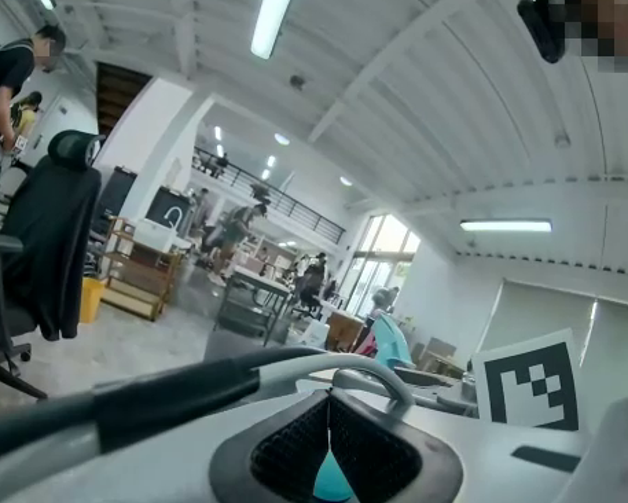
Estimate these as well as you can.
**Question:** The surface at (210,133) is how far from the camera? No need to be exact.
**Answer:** 15 ft.

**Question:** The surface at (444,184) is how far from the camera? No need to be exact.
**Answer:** 8 ft.

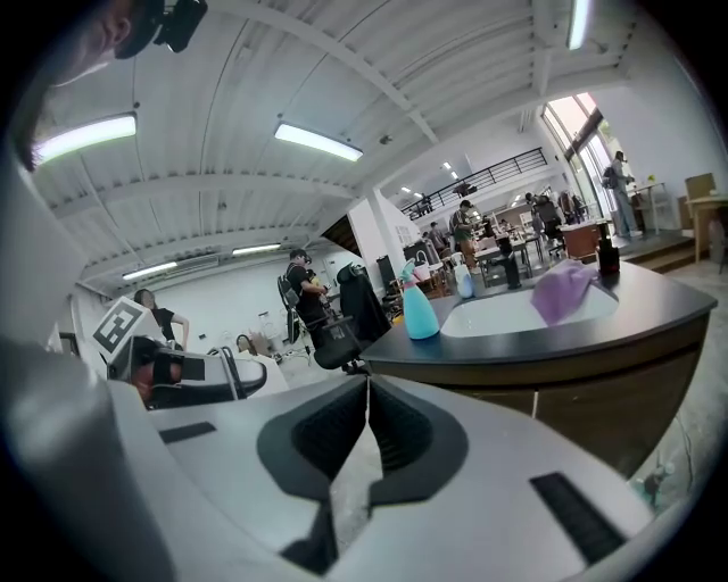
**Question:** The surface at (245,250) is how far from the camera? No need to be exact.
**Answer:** 11 ft.

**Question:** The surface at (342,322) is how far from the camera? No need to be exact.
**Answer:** 4 ft.

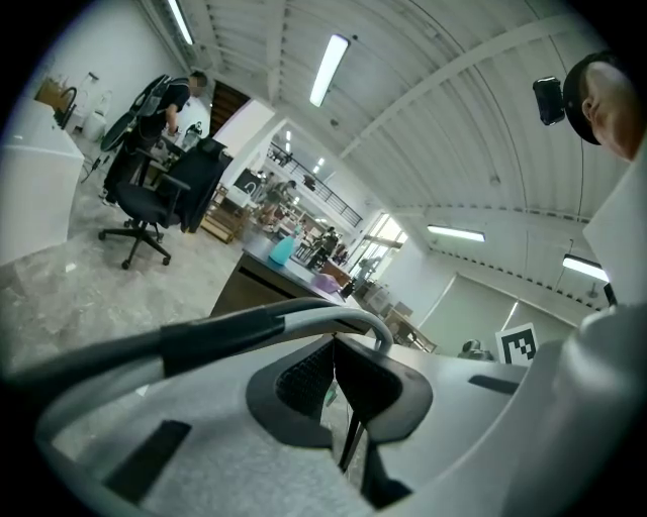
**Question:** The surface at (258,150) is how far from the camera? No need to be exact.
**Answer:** 9 ft.

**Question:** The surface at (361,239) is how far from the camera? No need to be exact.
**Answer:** 16 ft.

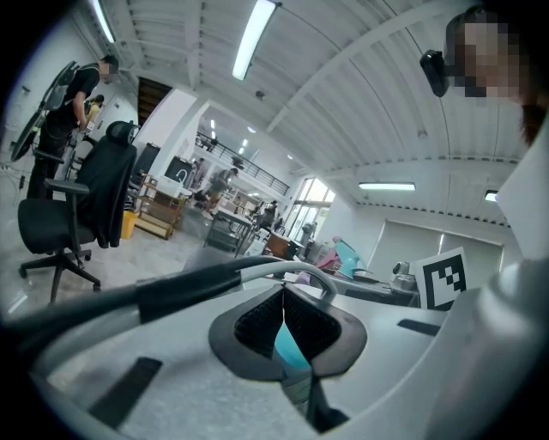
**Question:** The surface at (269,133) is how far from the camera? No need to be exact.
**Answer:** 8 ft.

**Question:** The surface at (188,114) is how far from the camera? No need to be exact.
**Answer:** 6 ft.

